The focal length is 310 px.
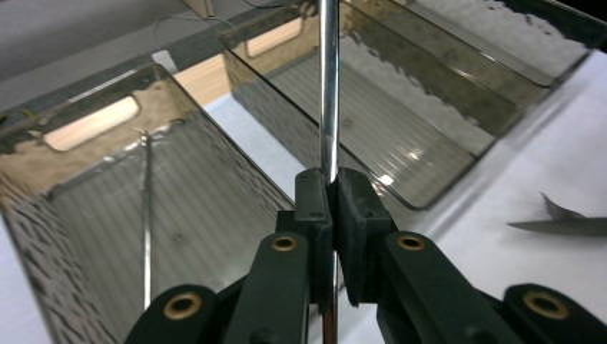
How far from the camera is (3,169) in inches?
9.87

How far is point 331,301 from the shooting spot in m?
0.09

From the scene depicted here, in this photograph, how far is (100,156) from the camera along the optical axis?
1.042 feet

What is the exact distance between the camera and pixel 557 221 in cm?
27.7

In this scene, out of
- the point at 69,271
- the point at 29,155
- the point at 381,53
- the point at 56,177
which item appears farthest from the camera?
the point at 381,53

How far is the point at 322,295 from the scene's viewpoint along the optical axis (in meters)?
0.09

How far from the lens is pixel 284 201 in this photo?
222mm

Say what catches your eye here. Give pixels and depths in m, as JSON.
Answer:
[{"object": "bin", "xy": [45, 231], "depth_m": 0.243}, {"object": "chopstick", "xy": [327, 101], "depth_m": 0.088}]

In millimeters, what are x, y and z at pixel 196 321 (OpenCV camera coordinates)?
(-18, 26, 53)

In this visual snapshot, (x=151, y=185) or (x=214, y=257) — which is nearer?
(x=214, y=257)

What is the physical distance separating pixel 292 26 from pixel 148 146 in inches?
8.63

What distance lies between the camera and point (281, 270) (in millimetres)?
62

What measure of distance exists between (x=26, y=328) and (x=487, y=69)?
0.46 metres

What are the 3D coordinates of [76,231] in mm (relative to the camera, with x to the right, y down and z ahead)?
(-205, 54, 279)

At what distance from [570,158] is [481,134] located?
0.12m

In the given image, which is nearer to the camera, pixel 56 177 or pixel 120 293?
pixel 120 293

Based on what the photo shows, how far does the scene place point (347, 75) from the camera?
39.9 centimetres
